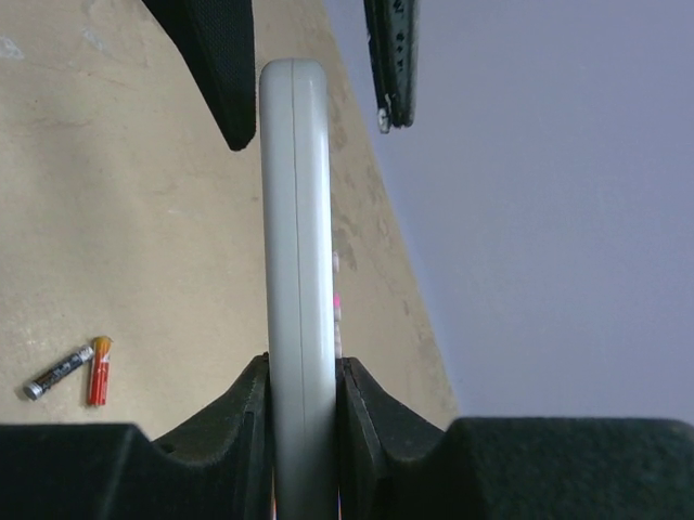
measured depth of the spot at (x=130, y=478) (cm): 3.0
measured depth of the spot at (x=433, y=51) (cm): 71.0
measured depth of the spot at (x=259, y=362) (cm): 12.1
